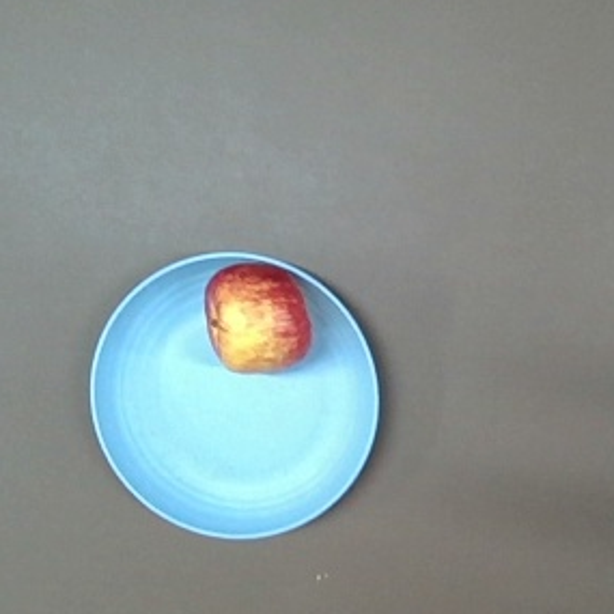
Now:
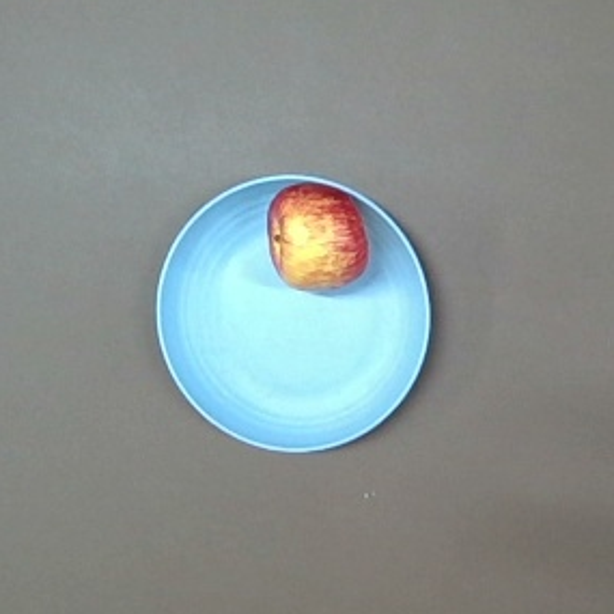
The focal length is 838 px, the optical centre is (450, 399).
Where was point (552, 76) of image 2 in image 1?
[501, 142]
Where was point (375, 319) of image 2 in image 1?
[323, 398]
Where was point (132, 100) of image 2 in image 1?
[58, 171]
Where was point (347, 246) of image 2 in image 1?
[288, 331]
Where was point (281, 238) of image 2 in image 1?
[218, 323]
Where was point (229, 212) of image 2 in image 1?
[165, 290]
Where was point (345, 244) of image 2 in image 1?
[286, 329]
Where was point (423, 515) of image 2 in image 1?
[378, 596]
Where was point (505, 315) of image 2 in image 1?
[457, 389]
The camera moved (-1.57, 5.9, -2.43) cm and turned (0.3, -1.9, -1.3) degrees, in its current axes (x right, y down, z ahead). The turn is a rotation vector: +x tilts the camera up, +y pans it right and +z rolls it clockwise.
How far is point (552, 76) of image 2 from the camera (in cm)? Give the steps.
Same point in image 1: (501, 142)
Lens distortion: small
Without the rotation = (501, 142) rotated by (-0.3, 1.9, 1.3) degrees = (535, 148)
Parallax in y = 148 - 76 = 72 px
Pixels from centre = 148 - 399 = -251 px
Depth = (focal length · move down - pixels from centre · move ahead) / parallax = (838 · 5.9 - (-251) · (-2.43)) / 72 = (4944.2 - 609.93) / 72 = 4334.27 / 72 = 60.2 cm
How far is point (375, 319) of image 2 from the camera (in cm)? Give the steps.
Same point in image 1: (323, 398)
Lens distortion: small
Without the rotation = (323, 398) rotated by (-0.3, 1.9, 1.3) degrees = (351, 400)
Parallax in y = 400 - 319 = 81 px
Pixels from centre = 400 - 399 = 1 px
Depth = (focal length · move down - pixels from centre · move ahead) / parallax = (838 · 5.9 - 1 · (-2.43)) / 81 = (4944.2 - (-2.43)) / 81 = 4946.63 / 81 = 61.1 cm
